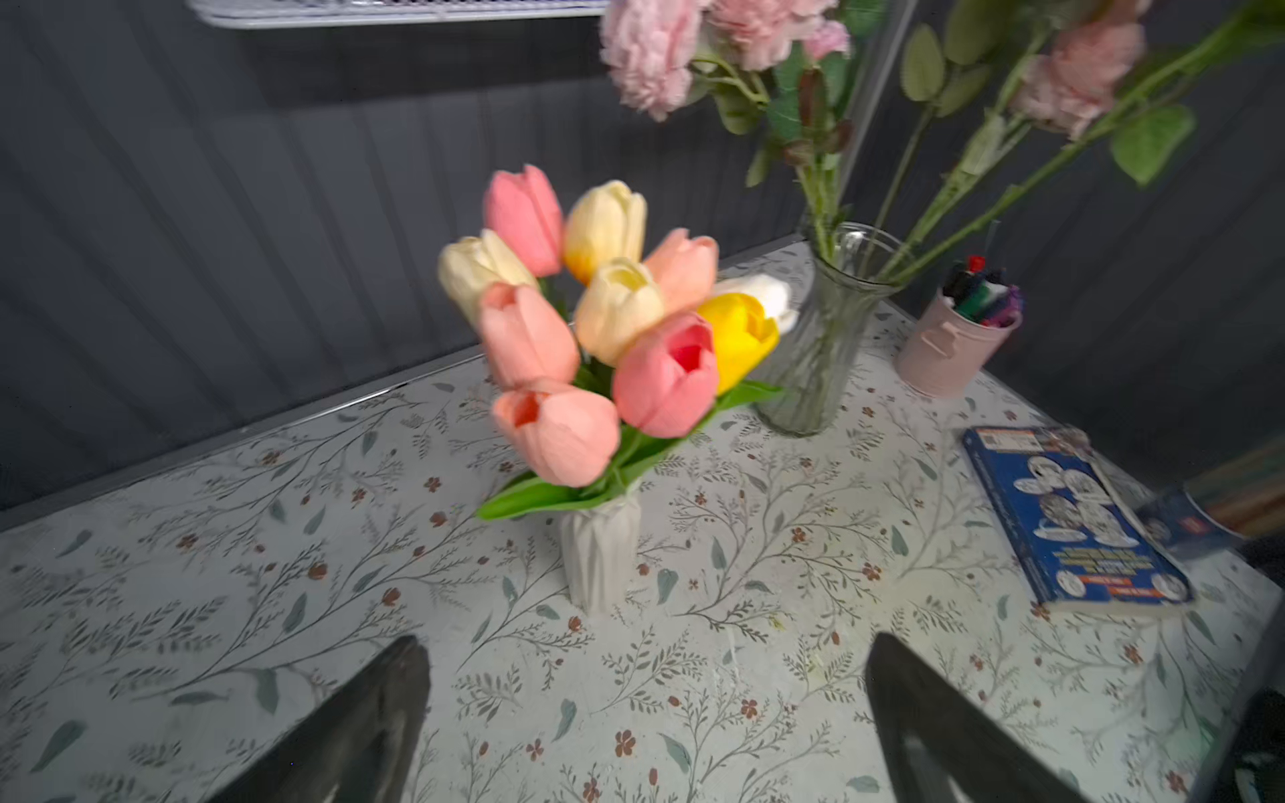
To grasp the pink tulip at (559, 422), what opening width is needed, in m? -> 0.043 m
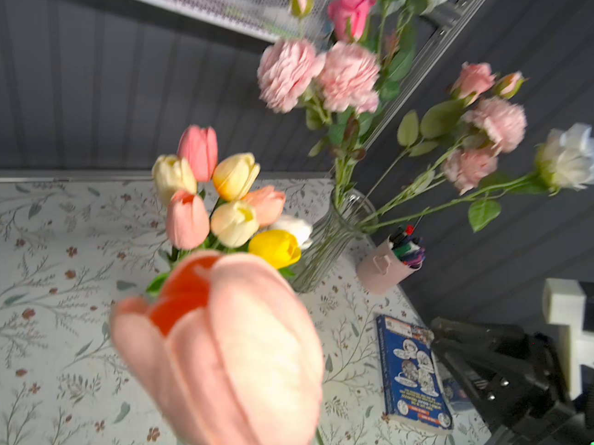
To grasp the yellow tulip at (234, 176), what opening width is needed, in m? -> 0.041 m
